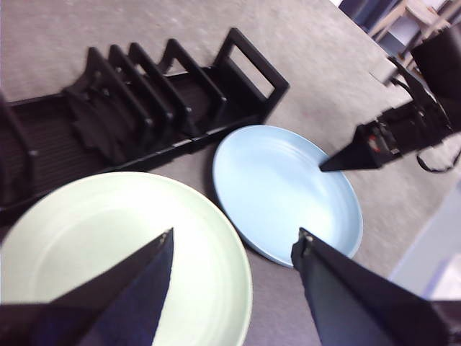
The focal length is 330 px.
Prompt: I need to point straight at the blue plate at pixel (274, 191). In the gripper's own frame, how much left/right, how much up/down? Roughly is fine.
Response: 49 mm to the right and 94 mm down.

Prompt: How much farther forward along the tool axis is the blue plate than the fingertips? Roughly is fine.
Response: 264 mm.

